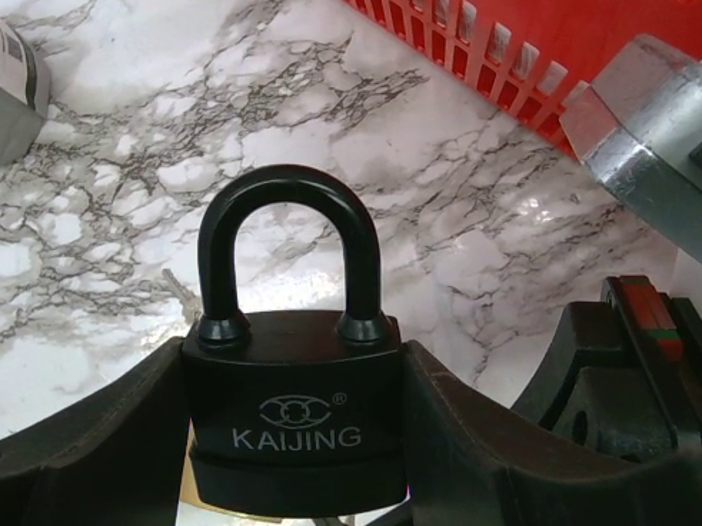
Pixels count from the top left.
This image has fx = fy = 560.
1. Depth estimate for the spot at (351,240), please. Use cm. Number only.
12.7
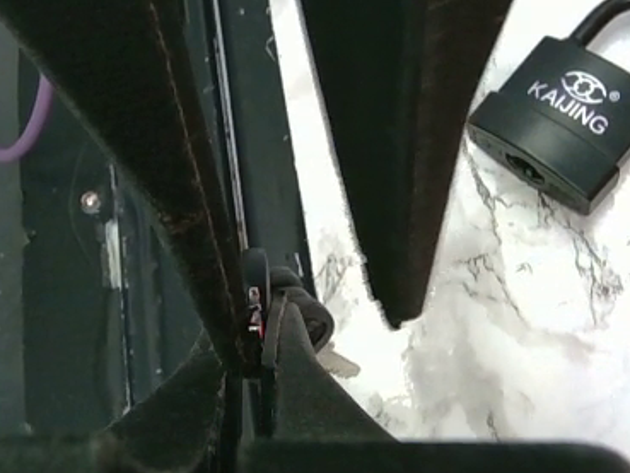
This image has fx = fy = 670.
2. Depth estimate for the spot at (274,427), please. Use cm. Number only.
8.0
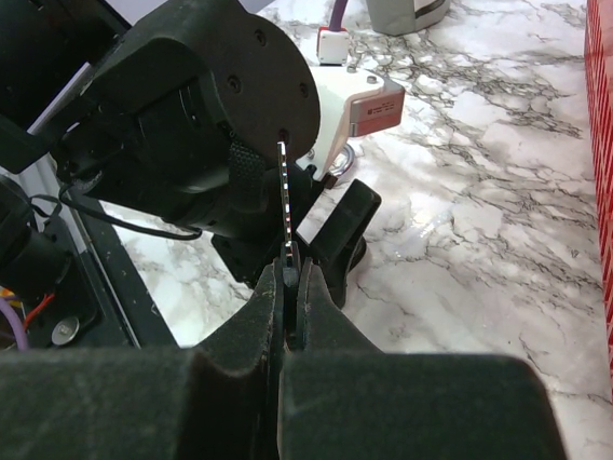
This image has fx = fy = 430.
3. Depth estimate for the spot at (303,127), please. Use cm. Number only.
17.0
